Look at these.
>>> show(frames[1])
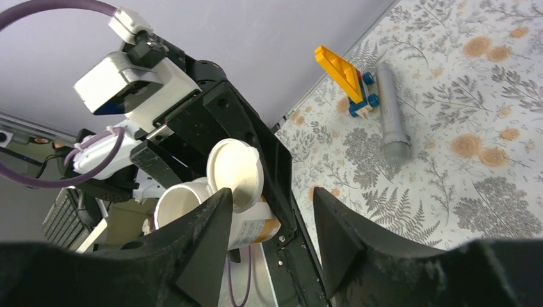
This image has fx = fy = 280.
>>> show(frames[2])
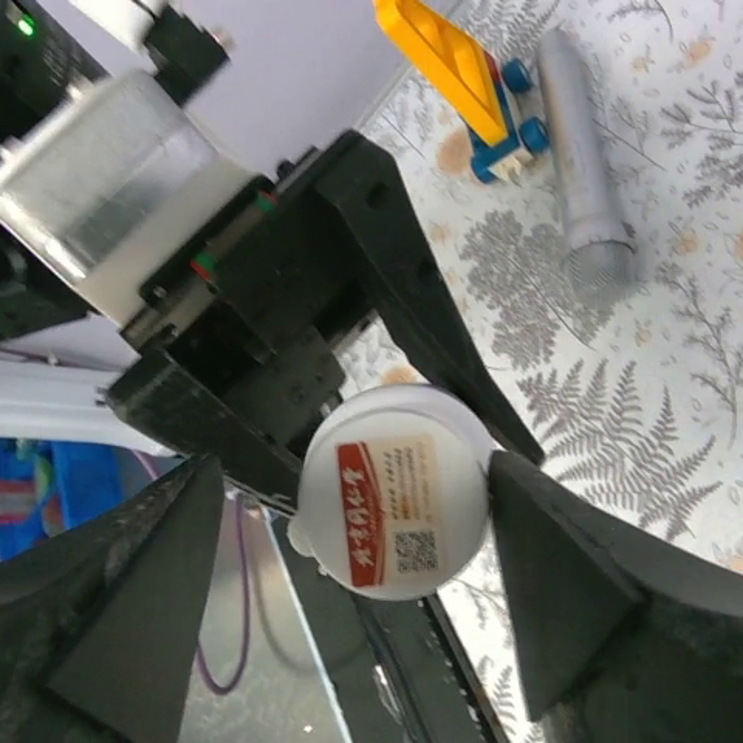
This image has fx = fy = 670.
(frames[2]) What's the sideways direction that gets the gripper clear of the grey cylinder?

Left.

